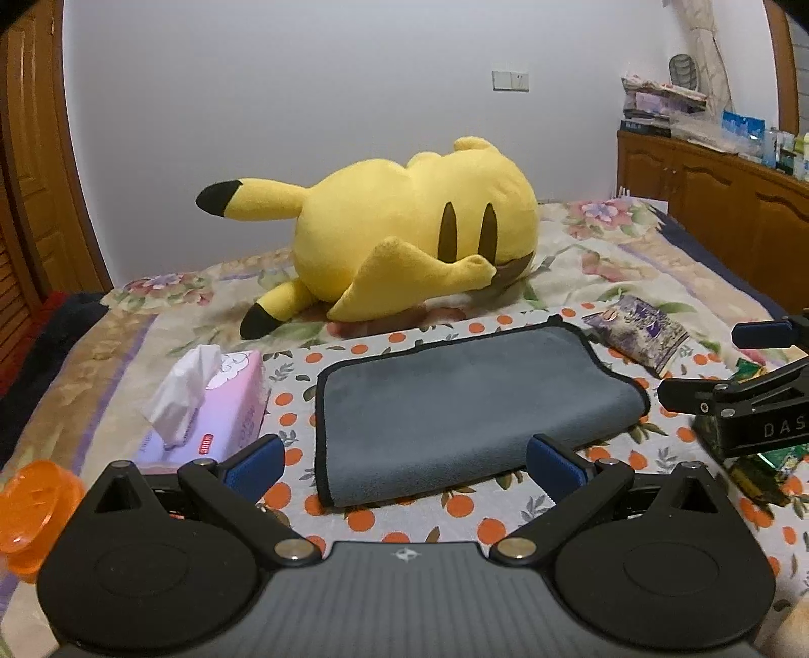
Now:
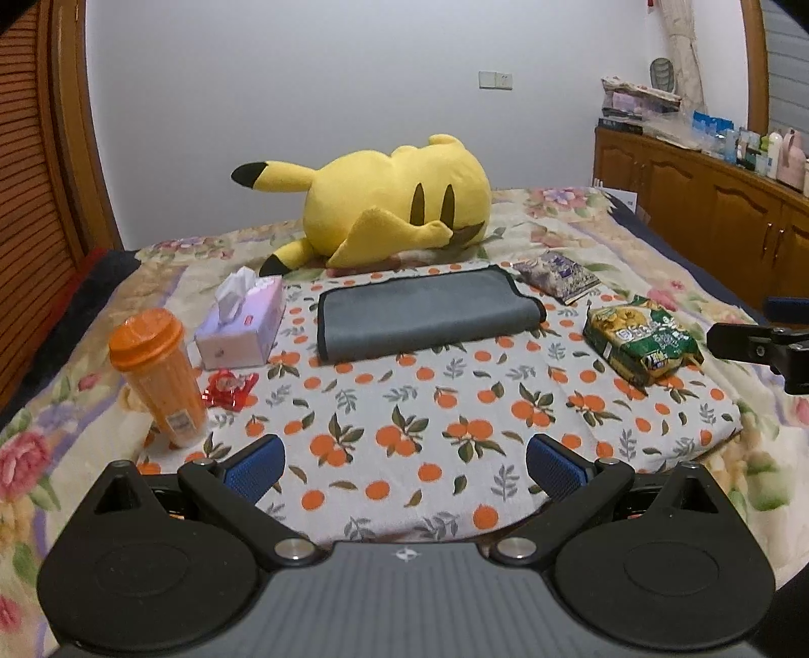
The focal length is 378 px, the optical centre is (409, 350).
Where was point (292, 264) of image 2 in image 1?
[282, 316]
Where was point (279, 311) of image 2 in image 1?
[258, 405]
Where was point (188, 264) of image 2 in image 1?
[158, 313]
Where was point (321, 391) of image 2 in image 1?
hidden
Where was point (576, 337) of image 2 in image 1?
[686, 435]
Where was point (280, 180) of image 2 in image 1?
[259, 205]
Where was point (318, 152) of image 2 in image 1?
[316, 167]
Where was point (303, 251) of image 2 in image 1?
[296, 298]
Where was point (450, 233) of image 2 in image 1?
[493, 271]
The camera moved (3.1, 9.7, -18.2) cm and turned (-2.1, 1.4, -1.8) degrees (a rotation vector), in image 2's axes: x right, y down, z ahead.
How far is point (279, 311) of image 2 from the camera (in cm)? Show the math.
Match in image 1: (258, 405)
Lens distortion: too large to triangulate
Estimated depth ≈ 53.7 cm
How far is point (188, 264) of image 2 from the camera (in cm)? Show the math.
Match in image 1: (158, 313)
Lens distortion: too large to triangulate
Estimated depth ≈ 78.4 cm
